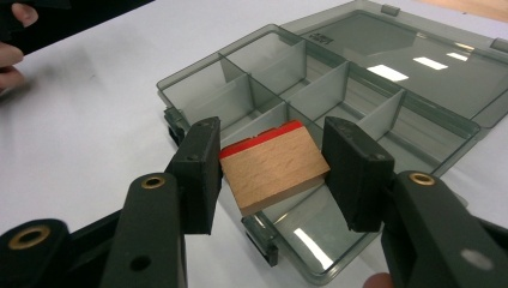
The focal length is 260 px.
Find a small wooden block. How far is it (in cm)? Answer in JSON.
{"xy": [273, 163], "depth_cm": 9.3}
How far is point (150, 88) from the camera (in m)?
0.293
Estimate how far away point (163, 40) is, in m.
0.357
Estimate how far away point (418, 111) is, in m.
0.172
